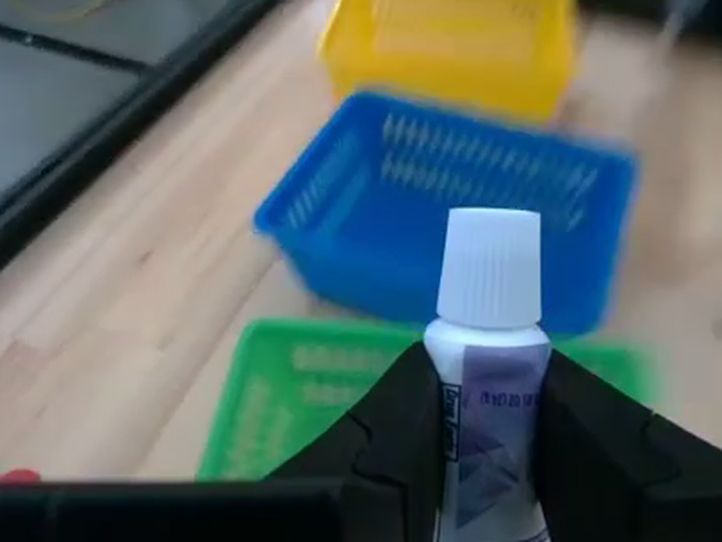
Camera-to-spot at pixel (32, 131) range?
Looks like 176.6cm.

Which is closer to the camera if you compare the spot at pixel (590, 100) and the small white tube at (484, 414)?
The small white tube at (484, 414) is the nearer one.

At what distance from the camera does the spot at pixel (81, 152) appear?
Approximately 35.6cm.

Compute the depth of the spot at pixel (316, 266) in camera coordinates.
I'd estimate 26.3cm.

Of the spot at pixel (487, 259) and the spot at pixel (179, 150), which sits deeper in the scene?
That would be the spot at pixel (179, 150).

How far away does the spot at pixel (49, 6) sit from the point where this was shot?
Maybe 221.5cm.

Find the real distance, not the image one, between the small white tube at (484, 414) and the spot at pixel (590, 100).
approx 36.7cm

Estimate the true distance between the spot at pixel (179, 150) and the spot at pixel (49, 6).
226.3cm or so.

